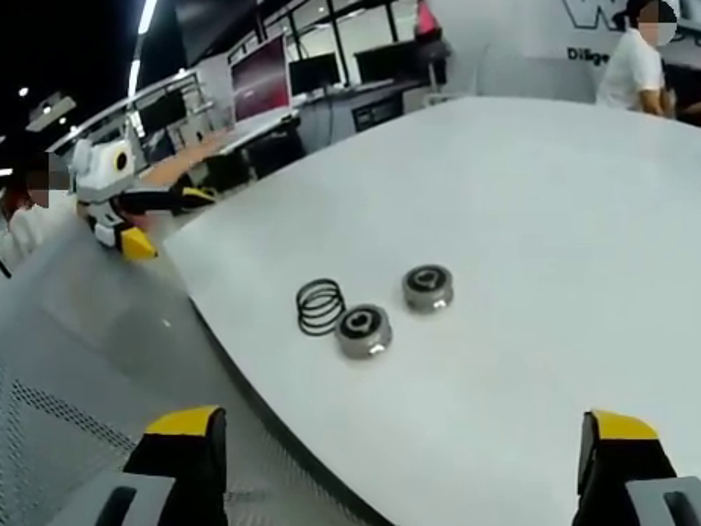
- pixel 476,66 range from camera: 79 inches.
- pixel 405,522 depth estimate: 5 inches.
- further back: pixel 379,22 or pixel 593,300: Pixel 379,22.
- further back: pixel 428,446 or pixel 438,342: Pixel 438,342.
